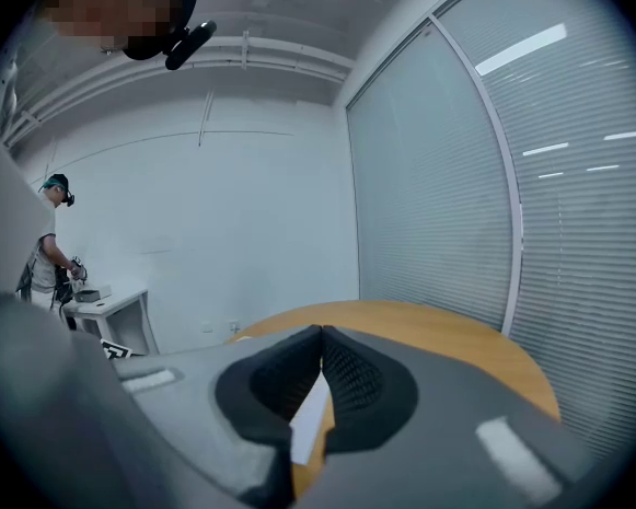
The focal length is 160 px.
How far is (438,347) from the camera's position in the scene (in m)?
0.413

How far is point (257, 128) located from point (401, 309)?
1910 mm

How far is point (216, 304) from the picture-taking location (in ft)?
4.286

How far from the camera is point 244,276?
4.503ft

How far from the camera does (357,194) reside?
1.344 m

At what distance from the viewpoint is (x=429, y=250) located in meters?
0.769

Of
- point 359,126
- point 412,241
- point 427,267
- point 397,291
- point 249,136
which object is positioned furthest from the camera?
point 249,136

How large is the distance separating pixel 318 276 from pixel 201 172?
1.448 metres

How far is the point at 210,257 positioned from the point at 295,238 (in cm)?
76.2

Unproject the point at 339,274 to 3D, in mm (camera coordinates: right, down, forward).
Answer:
(219, 199, 1634)

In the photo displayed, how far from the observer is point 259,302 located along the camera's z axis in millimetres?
1422

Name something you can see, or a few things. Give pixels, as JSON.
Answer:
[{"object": "white desk", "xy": [114, 298]}]

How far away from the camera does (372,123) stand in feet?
3.364

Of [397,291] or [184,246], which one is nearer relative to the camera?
[397,291]

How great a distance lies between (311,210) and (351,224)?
1.340ft

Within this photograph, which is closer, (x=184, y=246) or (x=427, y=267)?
(x=427, y=267)

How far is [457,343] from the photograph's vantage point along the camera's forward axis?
0.404 metres

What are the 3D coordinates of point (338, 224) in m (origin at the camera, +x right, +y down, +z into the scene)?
(0.208, -0.296, 1.618)
